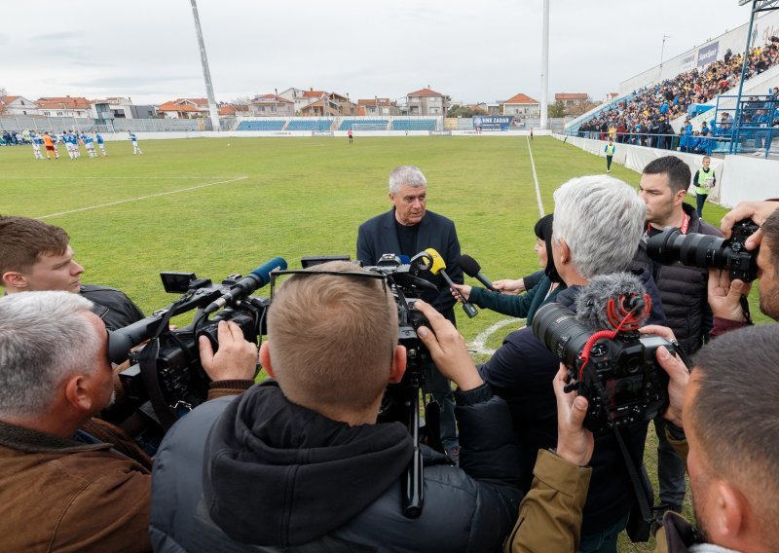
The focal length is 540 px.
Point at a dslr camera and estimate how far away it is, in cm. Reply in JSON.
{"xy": [607, 368], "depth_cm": 69.0}
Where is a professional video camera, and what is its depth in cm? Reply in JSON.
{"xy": [180, 349], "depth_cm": 92.7}
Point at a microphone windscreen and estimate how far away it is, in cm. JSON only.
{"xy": [602, 296], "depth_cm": 73.7}
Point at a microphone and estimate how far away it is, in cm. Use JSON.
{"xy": [247, 284], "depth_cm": 108.5}
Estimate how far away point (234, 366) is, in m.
0.922
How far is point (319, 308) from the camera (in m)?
0.663
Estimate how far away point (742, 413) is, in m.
0.512
